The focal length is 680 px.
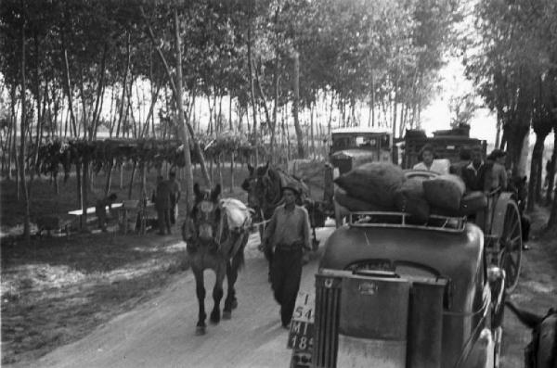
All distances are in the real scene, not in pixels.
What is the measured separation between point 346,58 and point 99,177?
1751 centimetres

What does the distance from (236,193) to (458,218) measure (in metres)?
29.1

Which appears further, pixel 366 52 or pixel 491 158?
pixel 366 52

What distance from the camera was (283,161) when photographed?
41.7 m

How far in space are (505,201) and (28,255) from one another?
42.7 ft

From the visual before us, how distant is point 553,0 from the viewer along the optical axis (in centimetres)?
1311

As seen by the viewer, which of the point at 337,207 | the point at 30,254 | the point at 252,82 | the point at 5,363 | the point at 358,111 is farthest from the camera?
the point at 358,111

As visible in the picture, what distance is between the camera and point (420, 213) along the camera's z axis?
5.26m

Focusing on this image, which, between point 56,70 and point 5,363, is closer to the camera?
point 5,363

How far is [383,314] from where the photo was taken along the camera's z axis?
4.39 m

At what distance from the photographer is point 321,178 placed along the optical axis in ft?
48.8

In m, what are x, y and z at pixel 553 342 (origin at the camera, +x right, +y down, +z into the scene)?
(1.34, 0.77, 3.31)

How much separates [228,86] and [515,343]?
30.0 metres

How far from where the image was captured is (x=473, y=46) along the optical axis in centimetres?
2056

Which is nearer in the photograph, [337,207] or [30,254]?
[337,207]

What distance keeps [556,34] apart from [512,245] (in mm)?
6225

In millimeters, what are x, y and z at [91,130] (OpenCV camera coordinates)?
(-7147, -2057, 26000)

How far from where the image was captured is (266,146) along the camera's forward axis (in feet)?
134

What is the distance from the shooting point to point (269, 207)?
41.6 ft

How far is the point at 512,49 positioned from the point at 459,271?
1206 cm

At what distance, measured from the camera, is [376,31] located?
31.5m

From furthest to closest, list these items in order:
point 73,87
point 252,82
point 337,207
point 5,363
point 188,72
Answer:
point 73,87
point 188,72
point 252,82
point 337,207
point 5,363

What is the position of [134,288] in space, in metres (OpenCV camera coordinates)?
(-2.90, 2.11, 13.68)
